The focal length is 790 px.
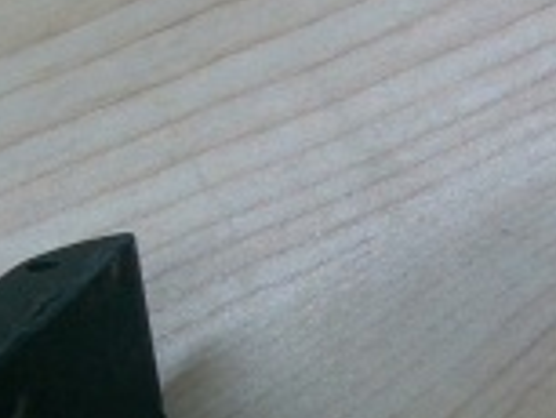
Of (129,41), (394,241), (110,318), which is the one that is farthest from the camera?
(129,41)

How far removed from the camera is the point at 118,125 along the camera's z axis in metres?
0.121

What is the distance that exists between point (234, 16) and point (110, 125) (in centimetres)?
2.5

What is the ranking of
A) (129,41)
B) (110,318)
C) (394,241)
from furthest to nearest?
(129,41) > (394,241) > (110,318)

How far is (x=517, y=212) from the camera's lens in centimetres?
10.3

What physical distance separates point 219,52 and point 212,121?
12 mm

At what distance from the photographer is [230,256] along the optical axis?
107 mm

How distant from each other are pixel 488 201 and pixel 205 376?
0.043 m

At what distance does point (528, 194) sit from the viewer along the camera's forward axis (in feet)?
0.340

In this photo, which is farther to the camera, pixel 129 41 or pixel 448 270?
pixel 129 41

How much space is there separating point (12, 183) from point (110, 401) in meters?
0.047

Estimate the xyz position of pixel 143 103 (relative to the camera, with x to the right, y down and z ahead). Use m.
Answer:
(-0.018, -0.015, 0.122)

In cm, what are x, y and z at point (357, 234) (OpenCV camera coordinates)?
(1.1, 0.3, 10.6)

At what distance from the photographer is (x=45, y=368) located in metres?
0.073

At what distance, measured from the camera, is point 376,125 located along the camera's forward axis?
0.113 meters

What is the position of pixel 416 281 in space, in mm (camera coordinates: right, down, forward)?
(18, 9, 101)

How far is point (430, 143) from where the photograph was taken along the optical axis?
0.110m

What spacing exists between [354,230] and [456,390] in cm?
2.6

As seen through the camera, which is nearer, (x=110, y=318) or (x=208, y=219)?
(x=110, y=318)

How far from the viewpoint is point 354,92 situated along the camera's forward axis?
0.383 feet

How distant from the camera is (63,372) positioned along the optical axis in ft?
0.247

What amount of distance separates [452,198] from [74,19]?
0.065m
